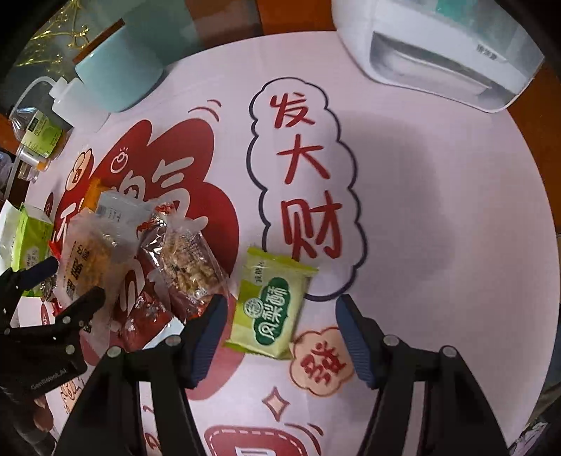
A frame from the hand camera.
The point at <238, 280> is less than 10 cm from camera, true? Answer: Nope
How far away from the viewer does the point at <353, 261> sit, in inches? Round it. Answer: 6 in
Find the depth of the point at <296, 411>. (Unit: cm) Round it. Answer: 12 cm
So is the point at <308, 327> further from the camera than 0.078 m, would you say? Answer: Yep
